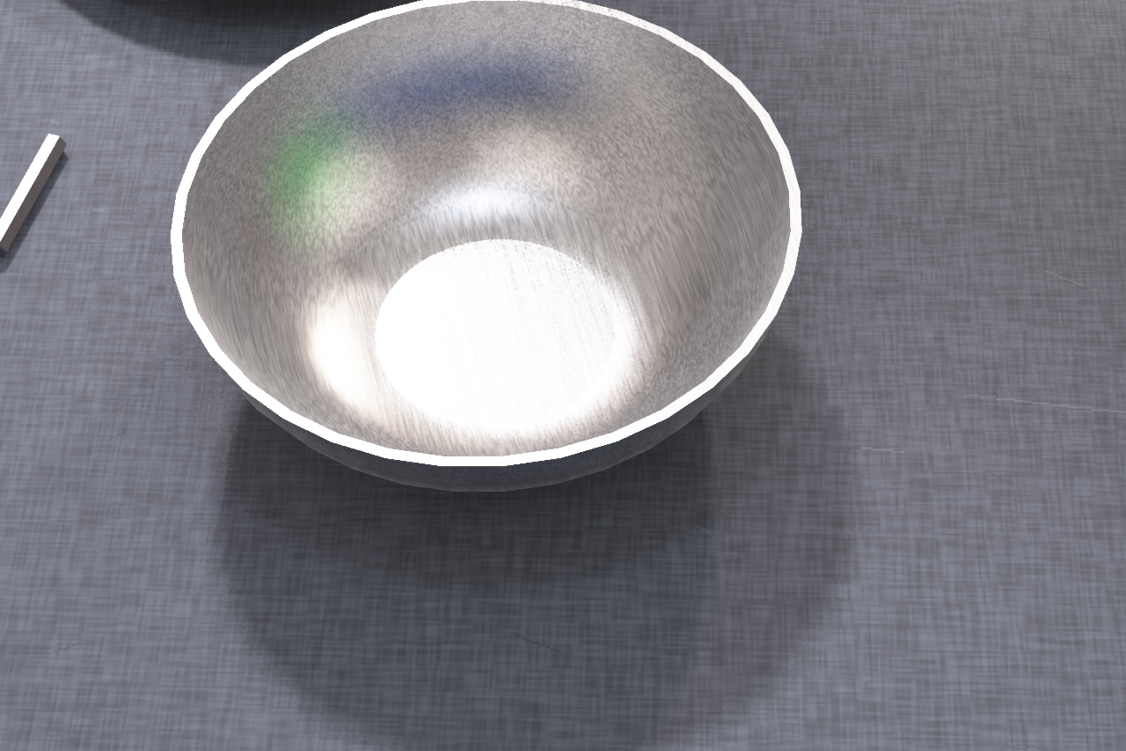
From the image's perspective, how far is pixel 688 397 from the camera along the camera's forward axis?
26.78 inches

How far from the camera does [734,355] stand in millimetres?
688

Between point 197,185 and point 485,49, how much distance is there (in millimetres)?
101

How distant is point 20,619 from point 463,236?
6.85 inches

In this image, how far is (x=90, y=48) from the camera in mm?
843

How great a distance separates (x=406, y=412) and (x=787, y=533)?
0.369ft

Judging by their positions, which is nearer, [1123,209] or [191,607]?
[191,607]

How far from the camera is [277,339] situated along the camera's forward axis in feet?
2.44

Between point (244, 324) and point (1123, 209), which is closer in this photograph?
point (244, 324)

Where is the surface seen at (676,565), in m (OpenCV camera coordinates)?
(0.031, 0.051, 0.714)

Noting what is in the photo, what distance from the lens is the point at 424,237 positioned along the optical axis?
78.3 centimetres

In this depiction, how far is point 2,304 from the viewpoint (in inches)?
30.64

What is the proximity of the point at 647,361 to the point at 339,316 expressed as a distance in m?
0.09

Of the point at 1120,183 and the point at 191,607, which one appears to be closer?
the point at 191,607

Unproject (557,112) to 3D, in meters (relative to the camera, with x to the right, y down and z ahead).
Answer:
(-0.002, -0.078, 0.786)

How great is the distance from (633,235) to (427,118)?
0.07 meters

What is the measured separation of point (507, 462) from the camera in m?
0.67

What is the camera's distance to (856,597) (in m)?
0.71

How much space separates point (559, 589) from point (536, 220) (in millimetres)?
128

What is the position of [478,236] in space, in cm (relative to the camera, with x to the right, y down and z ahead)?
(-2.5, -4.1, 78.3)

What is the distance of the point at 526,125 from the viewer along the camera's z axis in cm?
78.8
